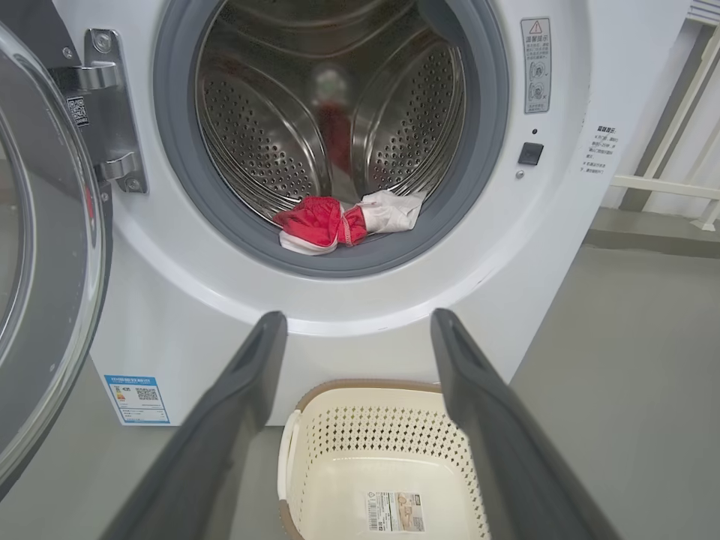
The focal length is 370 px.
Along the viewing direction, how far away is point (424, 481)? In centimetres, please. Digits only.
54.4
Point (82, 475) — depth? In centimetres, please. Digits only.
49.6
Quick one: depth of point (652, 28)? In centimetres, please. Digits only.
30.0
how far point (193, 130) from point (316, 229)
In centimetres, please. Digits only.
17.3
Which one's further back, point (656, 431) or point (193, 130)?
point (656, 431)
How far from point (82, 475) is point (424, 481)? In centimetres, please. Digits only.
49.2
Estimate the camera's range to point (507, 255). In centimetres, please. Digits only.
42.6
